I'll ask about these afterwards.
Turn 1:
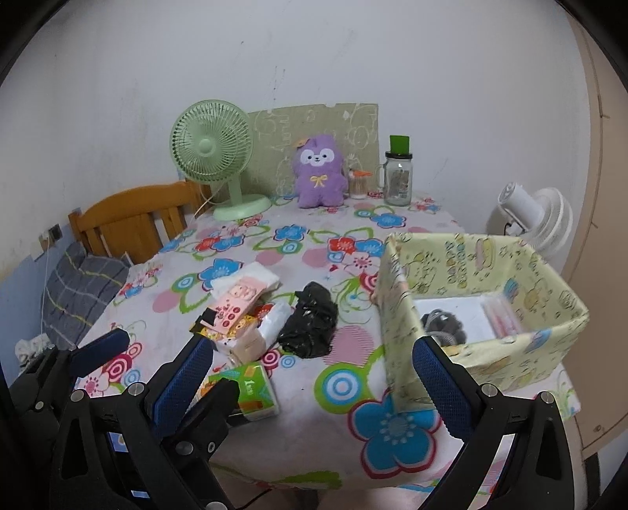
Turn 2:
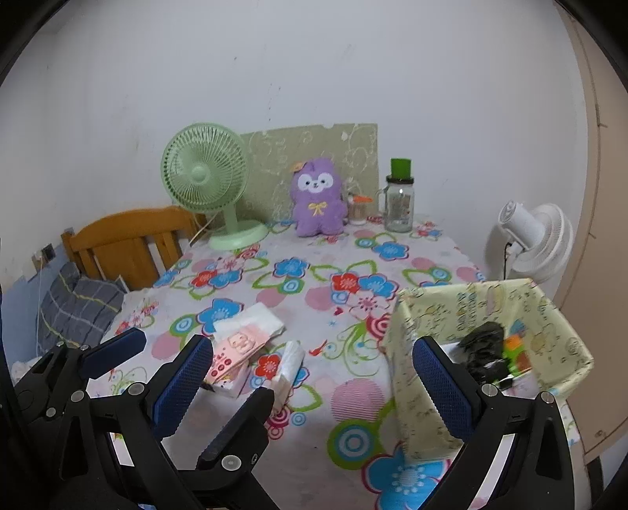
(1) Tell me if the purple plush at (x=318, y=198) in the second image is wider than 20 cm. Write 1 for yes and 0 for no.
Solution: 0
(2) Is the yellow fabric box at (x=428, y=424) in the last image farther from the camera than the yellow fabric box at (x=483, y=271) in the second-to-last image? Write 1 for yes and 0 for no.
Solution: 0
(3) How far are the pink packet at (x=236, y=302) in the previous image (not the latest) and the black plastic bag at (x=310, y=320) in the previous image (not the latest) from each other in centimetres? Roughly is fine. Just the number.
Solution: 9
